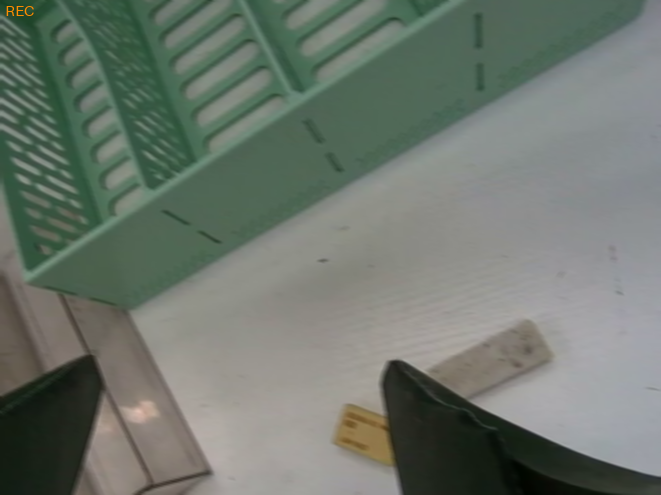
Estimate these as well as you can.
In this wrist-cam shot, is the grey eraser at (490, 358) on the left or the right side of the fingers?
Right, I think.
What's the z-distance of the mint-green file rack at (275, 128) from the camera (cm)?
It's 23.4 cm away.
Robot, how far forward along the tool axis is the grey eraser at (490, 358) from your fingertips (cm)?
About 6.4 cm, forward only.
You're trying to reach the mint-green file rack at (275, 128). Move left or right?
For the mint-green file rack at (275, 128), it's right.
